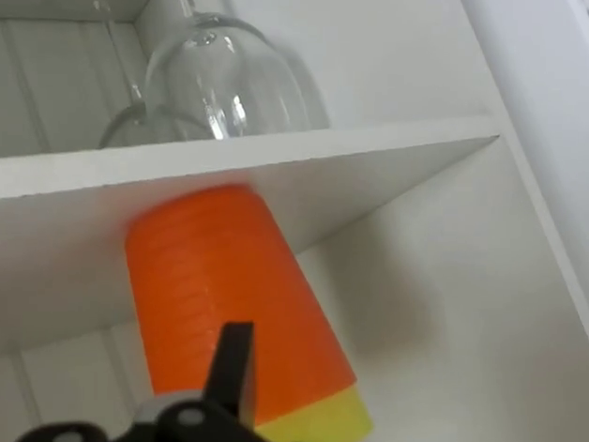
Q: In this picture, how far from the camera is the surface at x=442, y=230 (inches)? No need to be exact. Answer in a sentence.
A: The camera sees the surface at x=442, y=230 at a depth of 15 inches.
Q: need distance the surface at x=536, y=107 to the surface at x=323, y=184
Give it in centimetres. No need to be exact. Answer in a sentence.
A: The estimated distance from the surface at x=323, y=184 to the surface at x=536, y=107 is 27 centimetres.
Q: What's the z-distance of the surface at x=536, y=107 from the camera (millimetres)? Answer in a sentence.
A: The estimated depth of the surface at x=536, y=107 from the camera is 510 millimetres.
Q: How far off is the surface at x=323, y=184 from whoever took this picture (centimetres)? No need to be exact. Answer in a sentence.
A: The distance between the lens and the surface at x=323, y=184 is 31 centimetres.
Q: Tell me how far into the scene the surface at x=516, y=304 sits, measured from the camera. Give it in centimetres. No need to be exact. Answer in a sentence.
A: The depth of the surface at x=516, y=304 is 35 centimetres.
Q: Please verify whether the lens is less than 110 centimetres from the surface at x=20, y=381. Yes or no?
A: Yes
